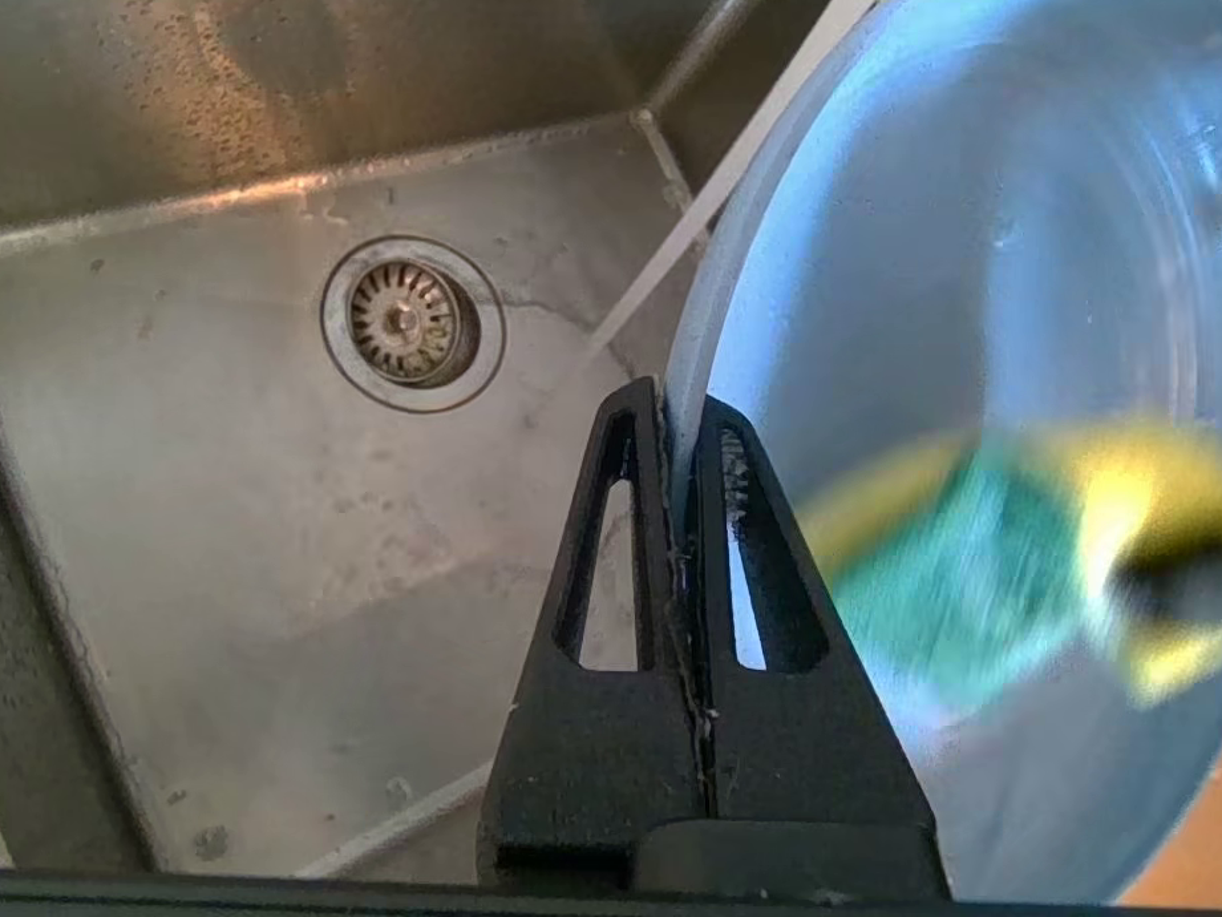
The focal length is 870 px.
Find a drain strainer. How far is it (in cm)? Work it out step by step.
Pixel: (415, 334)
Endpoints: (329, 282), (497, 366)
Size in pixels = √((497 - 329)² + (366 - 282)²) = 188 px
Real size ≈ 11.5 cm
Distance from the camera = focal length · real size / size in pixels = 870 · 11.5 / 188 = 53.2 cm
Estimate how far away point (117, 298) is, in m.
0.475
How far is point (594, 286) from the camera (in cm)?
60.5
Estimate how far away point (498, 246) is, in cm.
58.2
